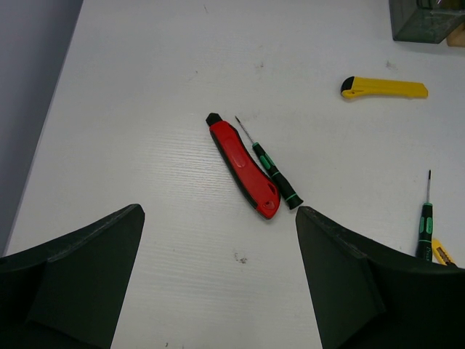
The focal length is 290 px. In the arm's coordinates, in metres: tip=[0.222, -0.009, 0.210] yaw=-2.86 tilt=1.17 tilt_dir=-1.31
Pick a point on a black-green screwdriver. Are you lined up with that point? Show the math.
Black-green screwdriver: at (272, 171)
Spot straight below the gripper: (220, 240)
Gap right in the picture ≈ 0.063 m
Gap up in the picture ≈ 0.082 m
Picture right, in the arm's axes = (cos(yaw), sin(yaw)) = (cos(-2.86), sin(-2.86)) = (-0.961, -0.278)
Picture up, in the arm's axes = (-sin(yaw), cos(yaw)) = (0.278, -0.961)
Move = gap right * picture right + gap up * picture up = 0.063 * (-0.961, -0.278) + 0.082 * (0.278, -0.961) = (-0.038, -0.096) m
Goal = tip + move = (0.222, -0.009) + (-0.038, -0.096) = (0.184, -0.105) m
Length of the move = sqrt((-0.038)^2 + (-0.096)^2) = 0.103 m
Lined up (within 0.02 m)? 0.103 >= 0.02, so no
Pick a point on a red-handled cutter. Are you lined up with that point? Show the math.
Red-handled cutter: at (243, 166)
Spot straight below the gripper: (220, 240)
Gap right in the picture ≈ 0.027 m
Gap up in the picture ≈ 0.085 m
Picture right, in the arm's axes = (cos(yaw), sin(yaw)) = (cos(-2.86), sin(-2.86)) = (-0.961, -0.278)
Picture up, in the arm's axes = (-sin(yaw), cos(yaw)) = (0.278, -0.961)
Move = gap right * picture right + gap up * picture up = 0.027 * (-0.961, -0.278) + 0.085 * (0.278, -0.961) = (-0.002, -0.089) m
Goal = tip + move = (0.222, -0.009) + (-0.002, -0.089) = (0.220, -0.098) m
Length of the move = sqrt((-0.002)^2 + (-0.089)^2) = 0.089 m
Lined up (within 0.02 m)? 0.089 >= 0.02, so no
